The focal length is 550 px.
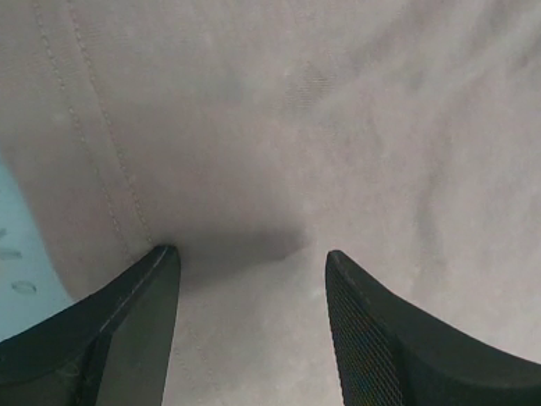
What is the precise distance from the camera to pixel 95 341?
3.25 inches

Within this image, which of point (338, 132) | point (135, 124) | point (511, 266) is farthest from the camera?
point (511, 266)

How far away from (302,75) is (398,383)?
91 mm

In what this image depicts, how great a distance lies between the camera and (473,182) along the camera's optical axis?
18.0cm

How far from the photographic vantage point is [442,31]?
0.155m

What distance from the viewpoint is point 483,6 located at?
157mm

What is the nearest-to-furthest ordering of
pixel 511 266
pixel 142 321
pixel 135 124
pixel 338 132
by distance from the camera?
pixel 142 321 < pixel 135 124 < pixel 338 132 < pixel 511 266

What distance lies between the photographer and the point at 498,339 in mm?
213

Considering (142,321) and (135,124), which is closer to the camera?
(142,321)

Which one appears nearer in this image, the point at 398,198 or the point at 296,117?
the point at 296,117

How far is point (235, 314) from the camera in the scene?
0.168 metres

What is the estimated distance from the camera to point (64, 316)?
3.70 inches

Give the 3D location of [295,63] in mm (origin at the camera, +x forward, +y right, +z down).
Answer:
(143, 7, -37)

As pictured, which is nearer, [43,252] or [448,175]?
[43,252]

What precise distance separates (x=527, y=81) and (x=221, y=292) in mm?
116

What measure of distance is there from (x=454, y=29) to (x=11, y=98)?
11.9 cm

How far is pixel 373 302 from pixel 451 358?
0.027 meters

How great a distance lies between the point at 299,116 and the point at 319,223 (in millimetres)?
34

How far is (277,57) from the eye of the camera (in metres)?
0.141

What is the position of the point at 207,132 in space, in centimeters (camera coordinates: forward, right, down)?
(14.2, -1.6, -1.8)

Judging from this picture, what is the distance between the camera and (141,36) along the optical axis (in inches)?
4.96

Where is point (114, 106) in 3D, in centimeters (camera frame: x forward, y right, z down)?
(13.0, -3.7, -2.3)

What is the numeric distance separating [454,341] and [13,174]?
4.07 inches
